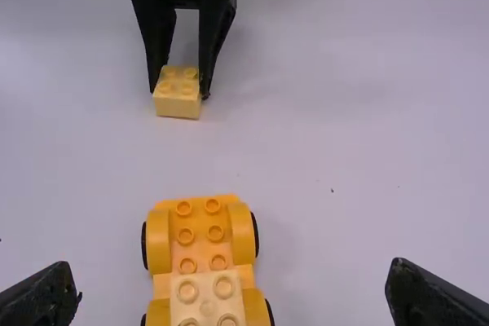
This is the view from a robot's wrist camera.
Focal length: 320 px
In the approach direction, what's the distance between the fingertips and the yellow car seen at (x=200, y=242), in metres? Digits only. 0.063
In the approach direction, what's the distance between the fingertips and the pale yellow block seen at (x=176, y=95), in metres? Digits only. 0.154
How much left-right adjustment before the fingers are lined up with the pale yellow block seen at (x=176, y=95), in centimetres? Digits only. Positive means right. -3.9
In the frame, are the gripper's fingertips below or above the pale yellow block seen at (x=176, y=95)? below
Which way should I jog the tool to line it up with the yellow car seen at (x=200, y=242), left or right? left
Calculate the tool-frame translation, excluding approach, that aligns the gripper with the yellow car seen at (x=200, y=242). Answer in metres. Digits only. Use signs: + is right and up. [-0.016, -0.039]
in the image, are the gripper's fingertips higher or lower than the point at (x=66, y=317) higher
